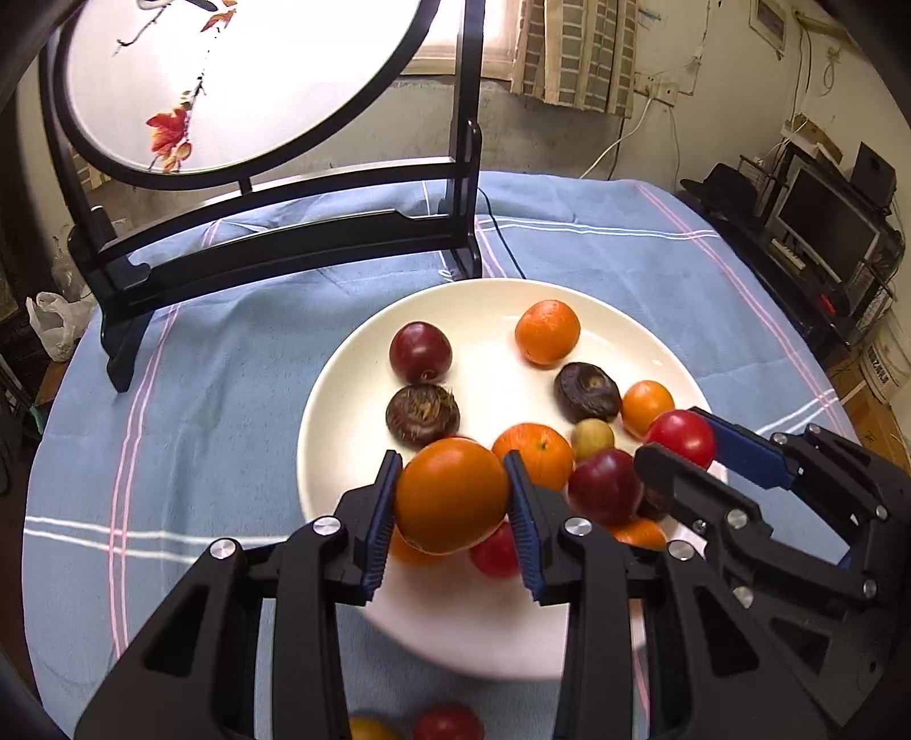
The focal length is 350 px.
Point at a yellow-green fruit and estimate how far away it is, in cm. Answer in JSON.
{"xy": [593, 435], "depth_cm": 18.5}
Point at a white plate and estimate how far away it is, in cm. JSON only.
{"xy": [470, 623], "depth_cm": 13.8}
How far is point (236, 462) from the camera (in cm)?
19.1
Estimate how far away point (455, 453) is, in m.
0.102
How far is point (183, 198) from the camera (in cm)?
69.9
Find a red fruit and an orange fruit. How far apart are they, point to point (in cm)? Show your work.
Red fruit: at (605, 486), depth ≈ 15.3 cm
Orange fruit: at (548, 330), depth ≈ 21.9 cm
Gap in the image plane ≈ 8.4 cm
Depth gap = 21.9 - 15.3 = 6.6 cm
Straight-line distance = √(gap in the image plane² + depth gap²) = √(8.4² + 6.6²) = 10.7 cm
